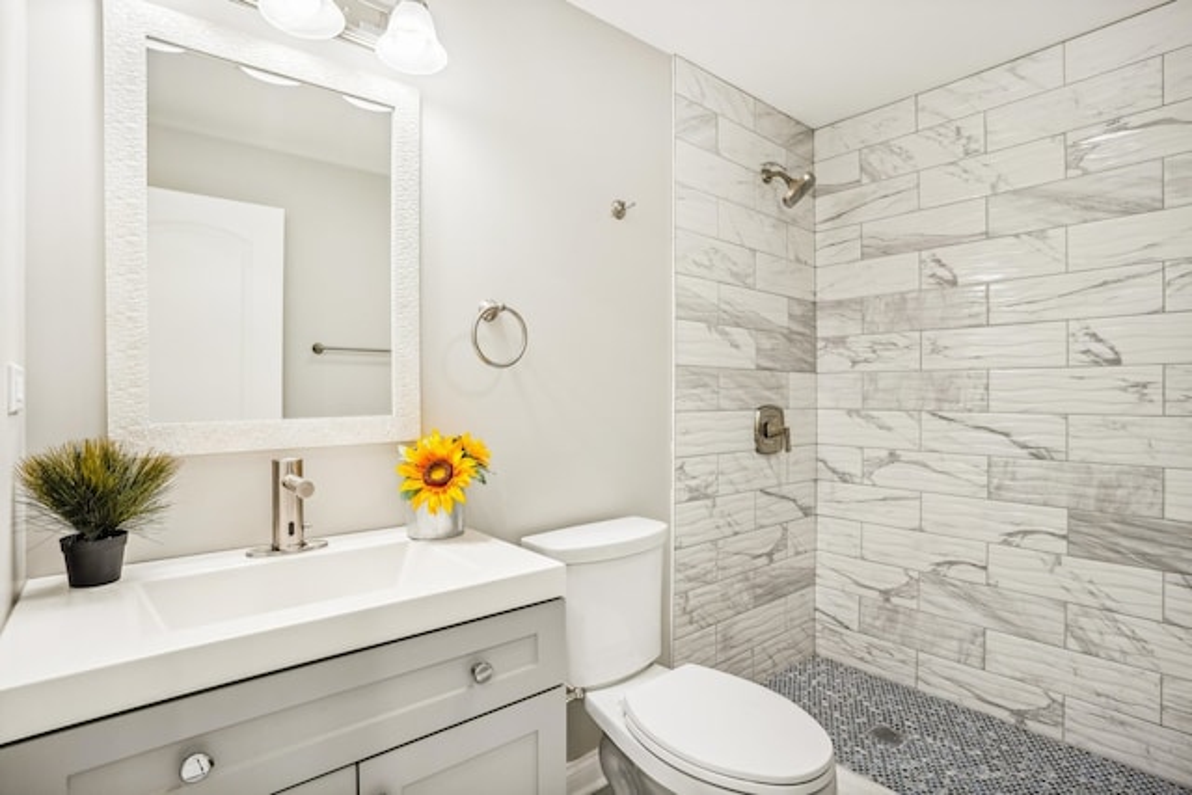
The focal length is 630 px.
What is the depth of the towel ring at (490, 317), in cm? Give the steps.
Edge pixels: (499, 302), (499, 369)
True size ~ 18.0 cm
Apparent size = 369 - 302 = 67 px
Distance = focal length * true size / apparent size = 630 * 18.0 / 67 = 169.3 cm
